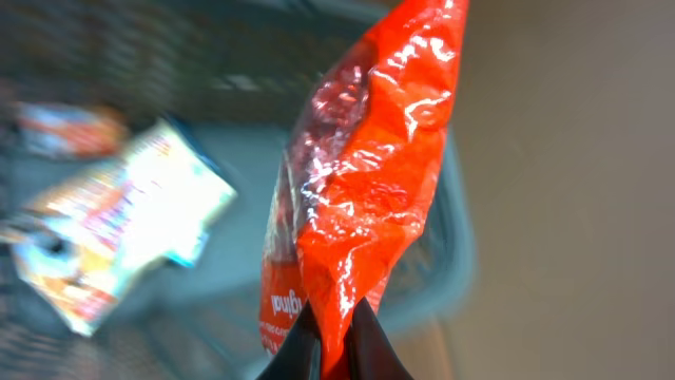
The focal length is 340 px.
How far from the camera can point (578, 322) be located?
515 millimetres

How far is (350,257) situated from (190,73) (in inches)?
13.19

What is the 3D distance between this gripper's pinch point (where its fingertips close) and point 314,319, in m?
0.019

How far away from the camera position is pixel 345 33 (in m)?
0.349

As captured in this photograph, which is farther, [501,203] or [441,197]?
[501,203]

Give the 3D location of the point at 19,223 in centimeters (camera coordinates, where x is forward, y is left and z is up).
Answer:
(33.9, 31.9, -3.2)

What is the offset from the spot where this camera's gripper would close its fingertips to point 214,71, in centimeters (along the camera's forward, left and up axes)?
(25.7, 12.7, 15.7)

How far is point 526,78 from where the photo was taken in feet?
1.701

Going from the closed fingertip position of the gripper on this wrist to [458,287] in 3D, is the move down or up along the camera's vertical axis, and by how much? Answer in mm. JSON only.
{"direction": "down", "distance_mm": 61}

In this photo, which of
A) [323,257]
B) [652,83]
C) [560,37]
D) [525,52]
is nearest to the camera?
[323,257]

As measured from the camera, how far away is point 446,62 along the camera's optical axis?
0.091 meters

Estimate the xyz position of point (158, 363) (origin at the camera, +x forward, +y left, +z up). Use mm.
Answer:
(388, 205, -198)

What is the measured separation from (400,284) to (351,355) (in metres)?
0.286

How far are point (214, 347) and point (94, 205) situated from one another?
21.7cm

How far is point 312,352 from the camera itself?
6.7cm

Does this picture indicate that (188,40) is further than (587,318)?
No

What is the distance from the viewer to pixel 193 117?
0.431 meters

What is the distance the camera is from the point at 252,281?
46.4 cm

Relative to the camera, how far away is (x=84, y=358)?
1.145 ft

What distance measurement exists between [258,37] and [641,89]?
45.7 centimetres

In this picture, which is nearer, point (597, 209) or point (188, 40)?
point (188, 40)

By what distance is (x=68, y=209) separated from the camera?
351 mm

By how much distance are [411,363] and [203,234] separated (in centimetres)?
45.5

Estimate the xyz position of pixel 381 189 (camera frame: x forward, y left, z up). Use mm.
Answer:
(88, -11, 0)

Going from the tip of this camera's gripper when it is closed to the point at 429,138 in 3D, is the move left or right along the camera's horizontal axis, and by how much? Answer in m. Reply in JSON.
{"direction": "right", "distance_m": 0.026}

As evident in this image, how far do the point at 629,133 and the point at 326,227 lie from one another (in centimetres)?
52.0

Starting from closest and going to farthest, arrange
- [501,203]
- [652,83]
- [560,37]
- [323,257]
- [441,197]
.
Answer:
[323,257] < [441,197] < [652,83] < [560,37] < [501,203]
